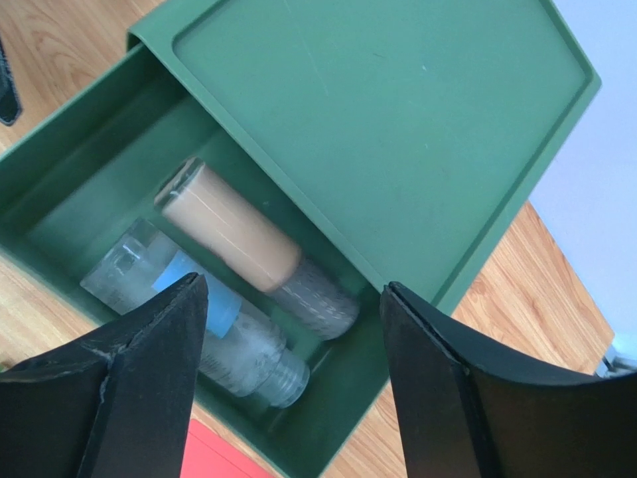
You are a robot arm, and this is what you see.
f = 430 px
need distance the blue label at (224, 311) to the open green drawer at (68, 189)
10 cm

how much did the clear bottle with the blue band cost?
Can't tell its price from the photo.

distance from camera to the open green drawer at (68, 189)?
20 cm

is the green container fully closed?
No, it's partly open.

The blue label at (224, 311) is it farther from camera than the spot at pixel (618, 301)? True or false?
False

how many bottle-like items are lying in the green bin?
There are two in the bin.

